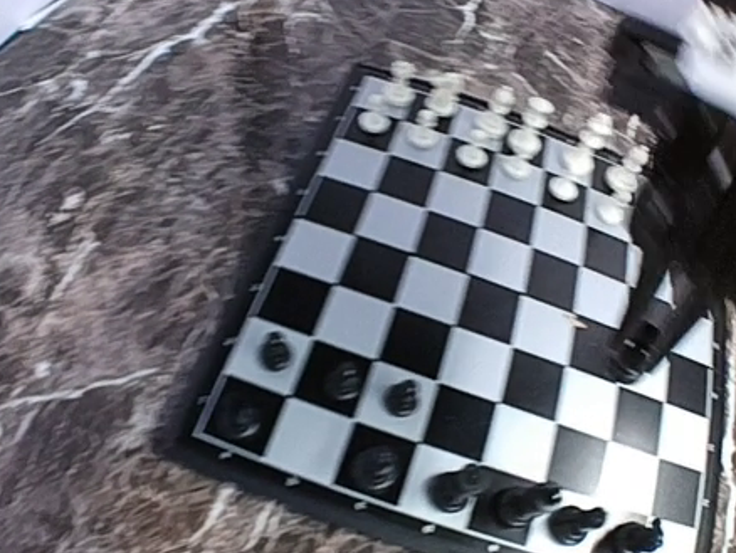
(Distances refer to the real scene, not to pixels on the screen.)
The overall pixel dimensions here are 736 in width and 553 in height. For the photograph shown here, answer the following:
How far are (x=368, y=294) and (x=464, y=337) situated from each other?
0.052 m

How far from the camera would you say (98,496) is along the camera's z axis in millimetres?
236

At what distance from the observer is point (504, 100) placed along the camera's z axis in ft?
1.109

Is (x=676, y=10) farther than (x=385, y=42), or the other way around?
(x=676, y=10)

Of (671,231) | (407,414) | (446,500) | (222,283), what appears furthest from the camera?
(222,283)

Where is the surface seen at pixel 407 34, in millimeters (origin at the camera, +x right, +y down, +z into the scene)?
(33, -191, 430)

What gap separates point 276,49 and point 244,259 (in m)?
0.184

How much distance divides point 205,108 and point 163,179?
65 mm

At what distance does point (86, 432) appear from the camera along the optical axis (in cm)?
25.0

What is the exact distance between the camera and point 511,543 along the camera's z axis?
23.6 cm

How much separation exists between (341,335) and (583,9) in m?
0.429

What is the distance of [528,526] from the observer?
24.0 centimetres

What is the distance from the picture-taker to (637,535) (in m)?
0.228

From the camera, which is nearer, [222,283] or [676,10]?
[222,283]

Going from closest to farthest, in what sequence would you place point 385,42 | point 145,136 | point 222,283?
point 222,283, point 145,136, point 385,42

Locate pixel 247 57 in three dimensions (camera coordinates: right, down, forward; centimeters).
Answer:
(-8.5, -16.0, 39.4)

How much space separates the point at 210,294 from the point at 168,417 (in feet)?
0.228

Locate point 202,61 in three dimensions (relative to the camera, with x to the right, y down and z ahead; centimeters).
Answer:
(-11.7, -15.7, 38.7)

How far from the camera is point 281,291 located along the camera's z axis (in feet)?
0.932

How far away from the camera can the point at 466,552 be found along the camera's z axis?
0.759ft

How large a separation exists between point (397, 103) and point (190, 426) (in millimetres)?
233

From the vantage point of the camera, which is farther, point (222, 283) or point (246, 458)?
point (222, 283)

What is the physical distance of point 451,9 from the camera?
0.459 metres
